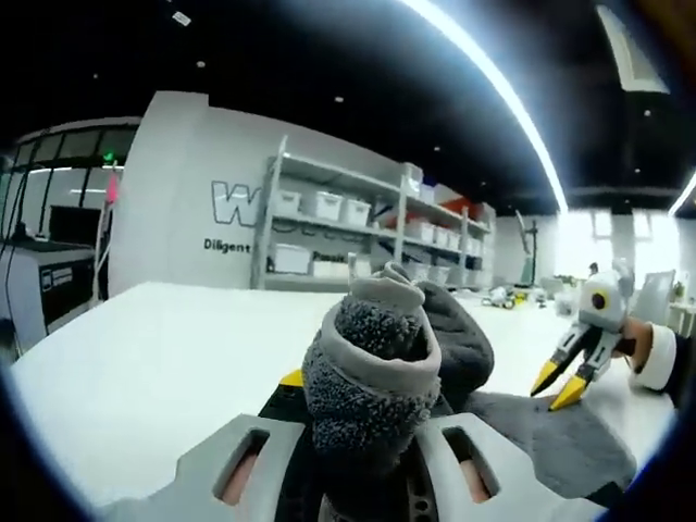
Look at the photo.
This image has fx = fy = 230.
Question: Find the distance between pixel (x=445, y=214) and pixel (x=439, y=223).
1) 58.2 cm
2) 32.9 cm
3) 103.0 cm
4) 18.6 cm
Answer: 1) 58.2 cm

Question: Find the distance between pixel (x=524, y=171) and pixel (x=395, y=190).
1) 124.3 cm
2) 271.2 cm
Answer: 2) 271.2 cm

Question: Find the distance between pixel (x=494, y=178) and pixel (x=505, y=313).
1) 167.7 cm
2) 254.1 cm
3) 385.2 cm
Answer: 3) 385.2 cm

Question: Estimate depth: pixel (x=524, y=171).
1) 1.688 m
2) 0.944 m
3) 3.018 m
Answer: 3) 3.018 m

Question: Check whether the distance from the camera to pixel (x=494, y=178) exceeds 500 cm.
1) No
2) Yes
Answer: 1) No

